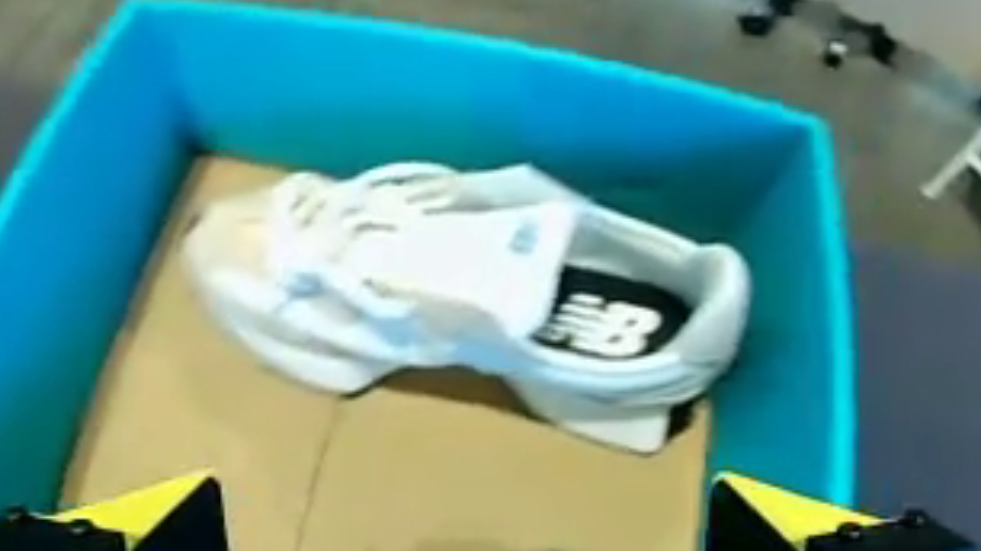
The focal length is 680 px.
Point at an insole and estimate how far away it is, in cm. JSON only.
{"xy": [604, 315], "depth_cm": 34.3}
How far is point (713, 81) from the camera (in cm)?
160.6
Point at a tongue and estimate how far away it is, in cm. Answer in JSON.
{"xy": [498, 261], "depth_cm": 27.6}
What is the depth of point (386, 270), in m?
0.288
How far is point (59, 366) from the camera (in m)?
0.309
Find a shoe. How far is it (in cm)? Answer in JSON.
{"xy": [405, 267], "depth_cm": 28.8}
